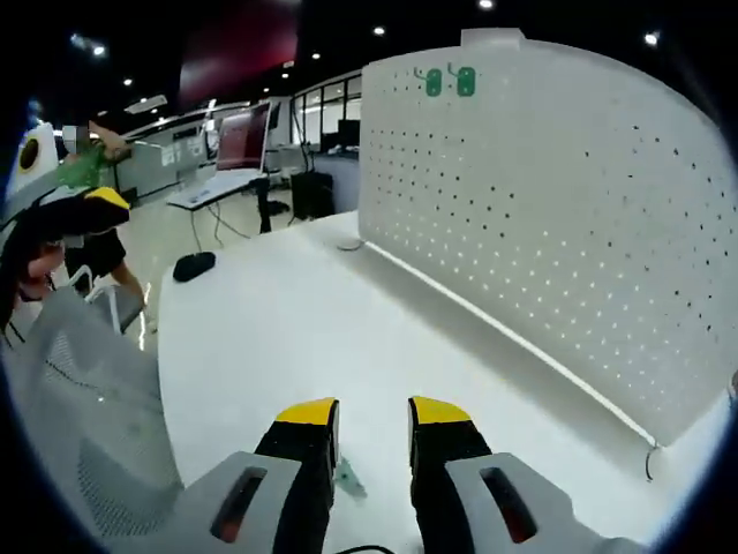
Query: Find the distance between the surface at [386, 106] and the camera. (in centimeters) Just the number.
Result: 31.7
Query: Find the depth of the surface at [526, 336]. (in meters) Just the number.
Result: 0.277
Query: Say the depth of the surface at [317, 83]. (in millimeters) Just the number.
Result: 4074
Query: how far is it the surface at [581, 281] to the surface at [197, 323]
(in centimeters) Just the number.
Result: 49.8
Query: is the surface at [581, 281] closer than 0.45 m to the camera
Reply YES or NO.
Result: YES
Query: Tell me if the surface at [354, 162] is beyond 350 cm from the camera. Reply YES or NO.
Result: NO
